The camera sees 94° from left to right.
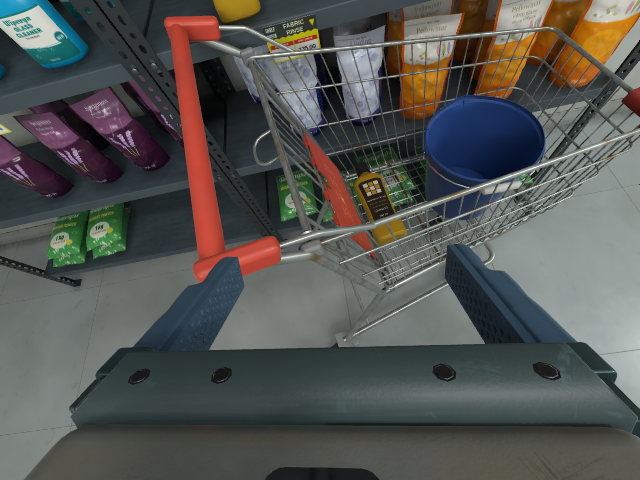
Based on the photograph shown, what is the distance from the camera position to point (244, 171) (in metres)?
0.895

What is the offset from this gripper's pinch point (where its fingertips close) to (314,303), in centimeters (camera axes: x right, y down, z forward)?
(-3.4, 25.3, 109.3)

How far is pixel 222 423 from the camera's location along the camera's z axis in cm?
6.0

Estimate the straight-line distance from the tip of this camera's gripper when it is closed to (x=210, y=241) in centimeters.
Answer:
17.7

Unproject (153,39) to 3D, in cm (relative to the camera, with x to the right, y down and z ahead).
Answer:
(-33.1, -39.9, 59.2)

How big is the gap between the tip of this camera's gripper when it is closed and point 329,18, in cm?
57.4

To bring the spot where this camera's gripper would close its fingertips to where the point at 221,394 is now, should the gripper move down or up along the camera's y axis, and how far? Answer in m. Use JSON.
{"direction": "down", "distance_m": 0.019}

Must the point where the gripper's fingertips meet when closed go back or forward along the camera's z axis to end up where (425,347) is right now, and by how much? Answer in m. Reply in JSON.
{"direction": "back", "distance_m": 0.091}

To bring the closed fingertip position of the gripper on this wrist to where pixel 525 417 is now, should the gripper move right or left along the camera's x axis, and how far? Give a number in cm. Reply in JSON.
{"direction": "right", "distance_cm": 2.6}

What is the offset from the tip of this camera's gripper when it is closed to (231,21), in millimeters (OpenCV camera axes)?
(-177, -424, 395)

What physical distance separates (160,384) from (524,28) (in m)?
0.846

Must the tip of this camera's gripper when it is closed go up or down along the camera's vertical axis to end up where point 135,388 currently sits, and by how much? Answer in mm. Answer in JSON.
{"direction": "down", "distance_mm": 20}

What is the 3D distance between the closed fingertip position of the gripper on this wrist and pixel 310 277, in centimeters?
115.5

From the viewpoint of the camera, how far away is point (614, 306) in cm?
105.9

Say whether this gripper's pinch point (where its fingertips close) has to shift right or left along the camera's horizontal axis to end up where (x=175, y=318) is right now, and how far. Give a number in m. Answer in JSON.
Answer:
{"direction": "left", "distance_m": 0.066}

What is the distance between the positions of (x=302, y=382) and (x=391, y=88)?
1.002 metres

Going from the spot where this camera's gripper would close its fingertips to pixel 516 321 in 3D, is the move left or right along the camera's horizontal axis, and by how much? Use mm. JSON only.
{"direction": "right", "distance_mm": 52}

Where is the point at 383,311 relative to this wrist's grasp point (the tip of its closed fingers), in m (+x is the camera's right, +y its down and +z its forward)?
(0.243, 0.272, 1.029)

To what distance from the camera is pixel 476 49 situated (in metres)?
0.796

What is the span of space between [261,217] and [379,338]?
0.652m
